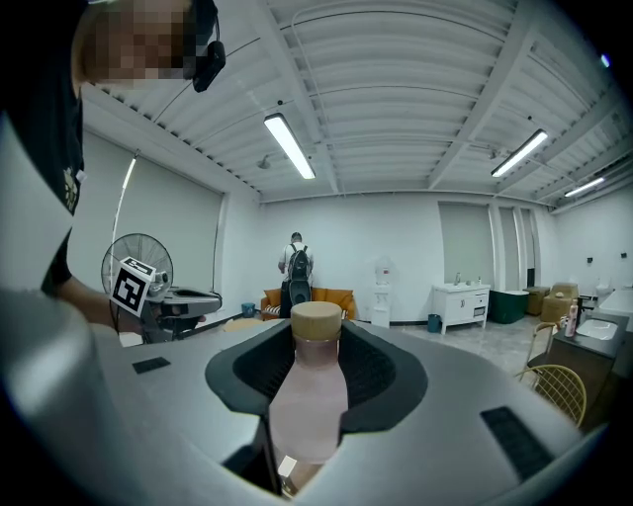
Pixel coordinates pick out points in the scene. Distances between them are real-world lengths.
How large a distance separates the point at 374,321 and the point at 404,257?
135.4cm

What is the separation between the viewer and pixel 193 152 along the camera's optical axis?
1.776 meters

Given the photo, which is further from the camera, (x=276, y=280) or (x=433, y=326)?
(x=276, y=280)

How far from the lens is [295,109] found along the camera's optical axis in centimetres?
134.6

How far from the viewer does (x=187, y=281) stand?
6.970 ft

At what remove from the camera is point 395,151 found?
1945mm

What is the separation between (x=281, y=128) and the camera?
48.97 inches

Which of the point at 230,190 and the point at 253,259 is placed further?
the point at 253,259

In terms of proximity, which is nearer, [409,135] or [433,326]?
[409,135]

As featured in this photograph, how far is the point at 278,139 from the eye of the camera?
1401 mm

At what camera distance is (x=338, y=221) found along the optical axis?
125.01 inches

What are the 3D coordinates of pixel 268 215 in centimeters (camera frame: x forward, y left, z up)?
(365.5, 119.3, 84.6)

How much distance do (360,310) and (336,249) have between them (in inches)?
52.78

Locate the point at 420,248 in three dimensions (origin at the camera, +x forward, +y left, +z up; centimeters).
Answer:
(265.7, -207.2, 2.1)

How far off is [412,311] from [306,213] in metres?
3.062

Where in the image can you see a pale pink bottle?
(309, 395)

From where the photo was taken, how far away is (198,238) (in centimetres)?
236.1

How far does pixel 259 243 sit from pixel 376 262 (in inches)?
105.79
